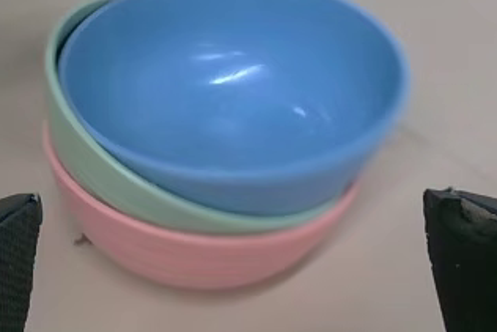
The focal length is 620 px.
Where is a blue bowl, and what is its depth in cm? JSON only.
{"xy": [249, 93], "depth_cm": 30.6}
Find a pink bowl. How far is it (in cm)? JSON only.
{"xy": [175, 258], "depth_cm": 22.3}
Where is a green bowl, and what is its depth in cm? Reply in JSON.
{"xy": [101, 175], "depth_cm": 21.8}
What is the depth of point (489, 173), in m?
0.342
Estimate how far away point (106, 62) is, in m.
0.281
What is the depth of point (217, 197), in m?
0.208
